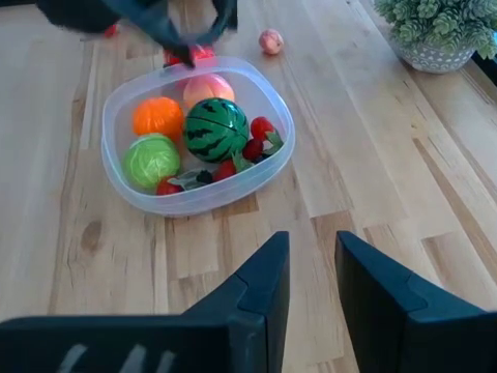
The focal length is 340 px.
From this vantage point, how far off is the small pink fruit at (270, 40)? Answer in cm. 44.0 cm
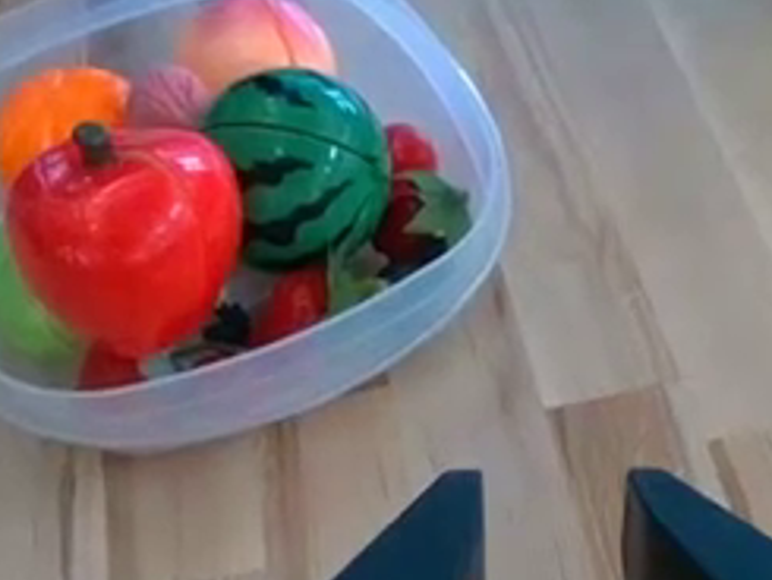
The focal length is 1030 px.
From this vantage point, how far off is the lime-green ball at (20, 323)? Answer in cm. 28.5 cm
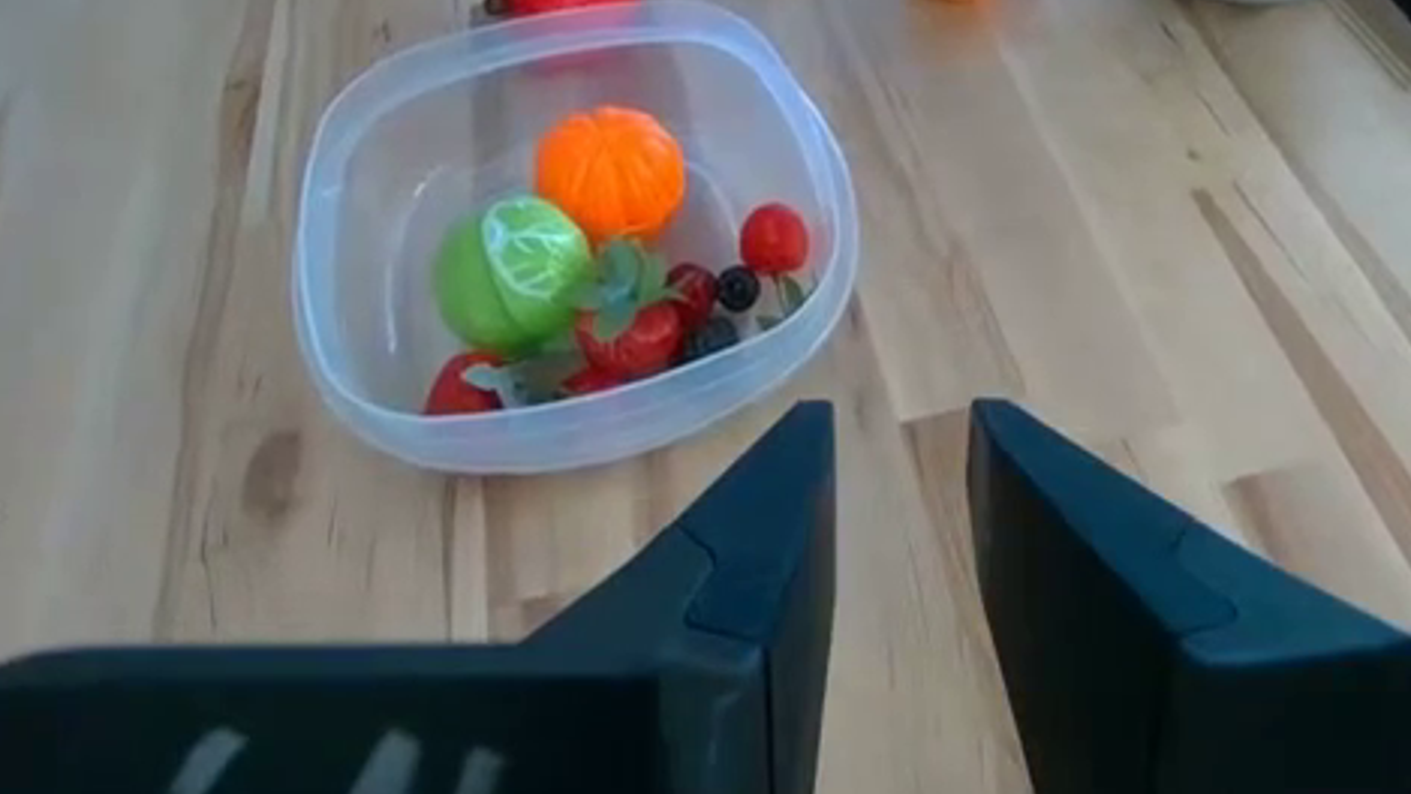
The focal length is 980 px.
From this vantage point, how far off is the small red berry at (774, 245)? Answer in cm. 33.1 cm
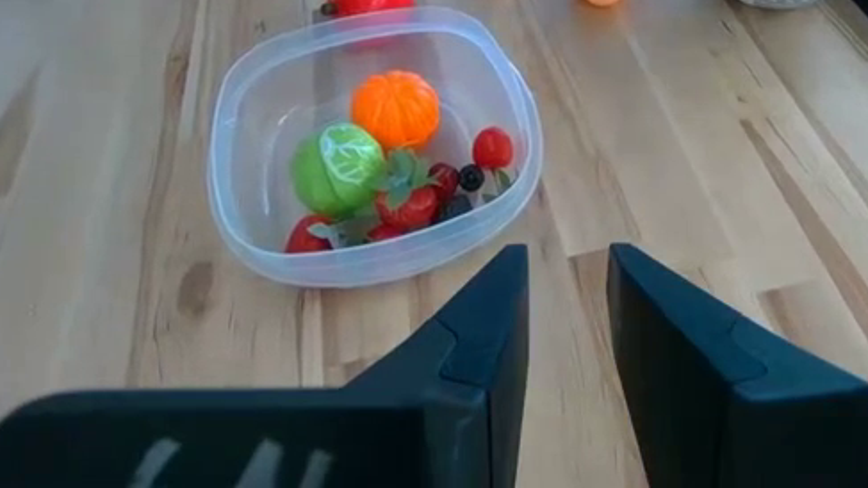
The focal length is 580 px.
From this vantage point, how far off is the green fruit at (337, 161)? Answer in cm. 29.4 cm
